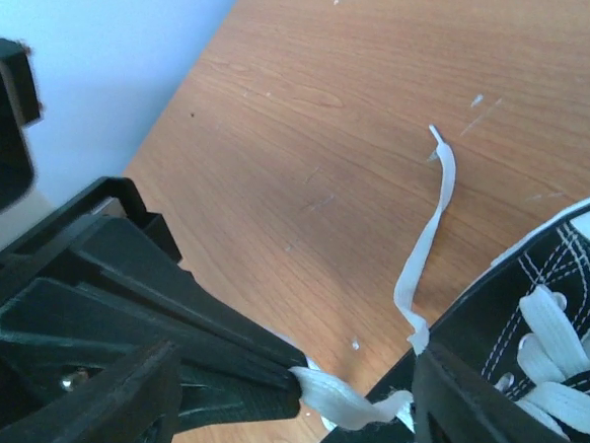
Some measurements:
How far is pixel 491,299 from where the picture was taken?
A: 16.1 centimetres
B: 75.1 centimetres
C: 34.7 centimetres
A

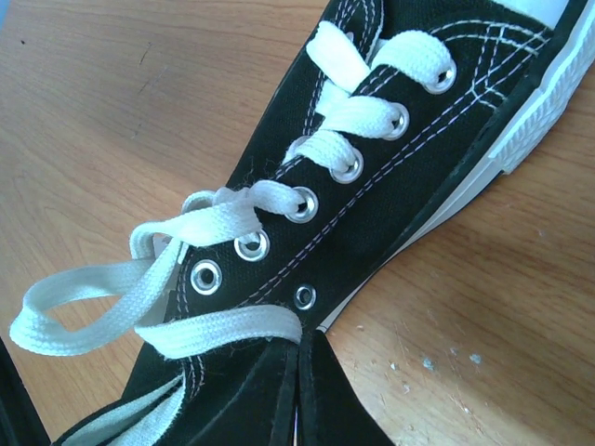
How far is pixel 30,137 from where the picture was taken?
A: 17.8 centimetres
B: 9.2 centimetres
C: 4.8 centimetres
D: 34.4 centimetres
D

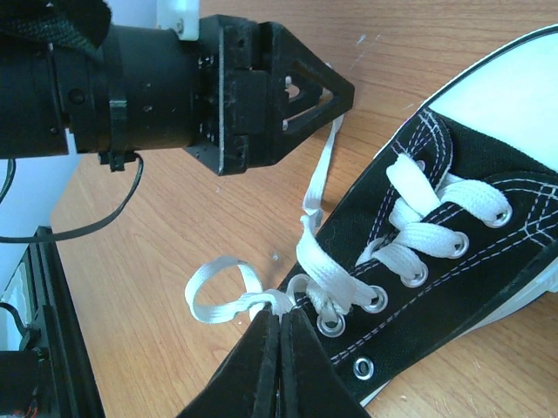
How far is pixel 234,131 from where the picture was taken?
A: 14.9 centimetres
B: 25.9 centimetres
A

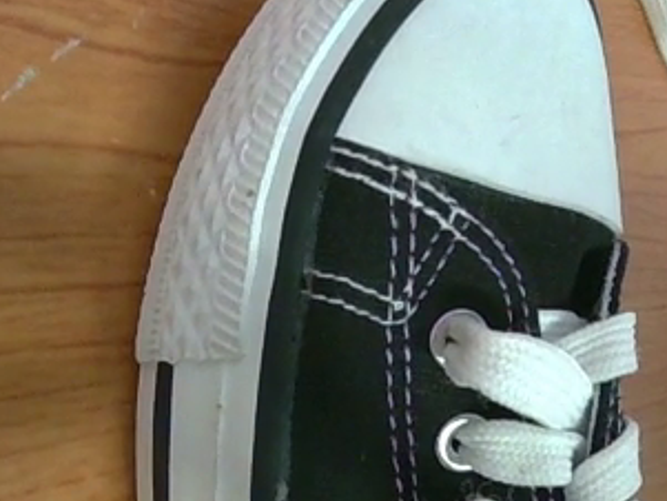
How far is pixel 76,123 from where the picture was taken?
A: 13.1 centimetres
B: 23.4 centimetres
A

